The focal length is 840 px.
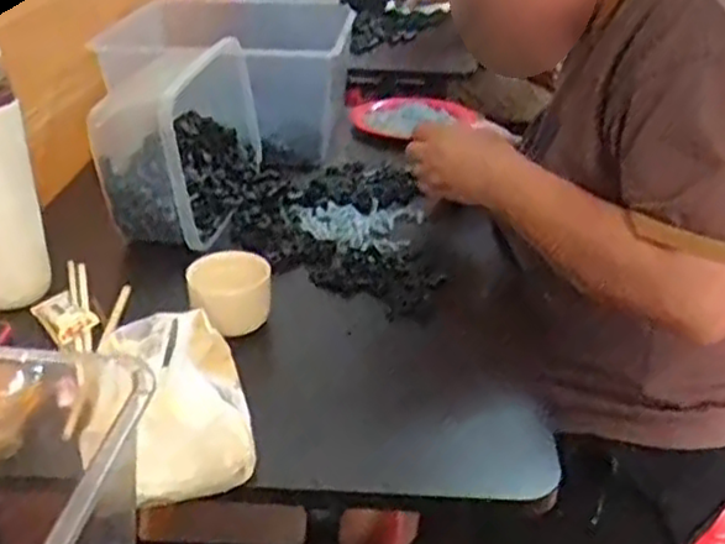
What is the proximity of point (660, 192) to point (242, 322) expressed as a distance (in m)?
0.379

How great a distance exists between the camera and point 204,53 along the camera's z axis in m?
0.870

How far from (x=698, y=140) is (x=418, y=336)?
0.876 ft

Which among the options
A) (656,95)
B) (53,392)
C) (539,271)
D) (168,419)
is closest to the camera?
(168,419)

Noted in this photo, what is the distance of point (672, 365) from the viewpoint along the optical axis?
73.9cm

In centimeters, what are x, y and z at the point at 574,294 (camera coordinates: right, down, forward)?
(19.2, 2.1, 76.3)

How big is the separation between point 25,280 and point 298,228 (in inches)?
10.57

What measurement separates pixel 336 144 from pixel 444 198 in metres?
0.305

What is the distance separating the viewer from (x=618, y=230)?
26.63 inches

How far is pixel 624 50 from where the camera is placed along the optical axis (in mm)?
681

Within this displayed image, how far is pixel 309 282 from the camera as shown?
0.766 m

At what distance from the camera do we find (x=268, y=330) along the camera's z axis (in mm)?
722

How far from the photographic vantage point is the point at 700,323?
2.249 ft

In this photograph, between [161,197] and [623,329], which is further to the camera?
[161,197]

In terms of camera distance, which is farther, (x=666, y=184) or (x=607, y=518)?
(x=607, y=518)

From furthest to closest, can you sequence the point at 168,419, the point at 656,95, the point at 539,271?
the point at 539,271
the point at 656,95
the point at 168,419

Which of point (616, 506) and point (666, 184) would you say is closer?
point (666, 184)

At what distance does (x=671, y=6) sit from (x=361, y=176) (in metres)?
0.430

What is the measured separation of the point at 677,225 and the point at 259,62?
56.7cm

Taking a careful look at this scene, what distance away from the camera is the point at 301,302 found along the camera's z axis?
74.0 centimetres

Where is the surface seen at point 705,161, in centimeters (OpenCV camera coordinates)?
(26.7, -8.6, 65.6)

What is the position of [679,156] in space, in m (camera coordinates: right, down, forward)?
(0.258, -0.094, 0.685)

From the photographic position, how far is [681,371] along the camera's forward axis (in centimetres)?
74.1
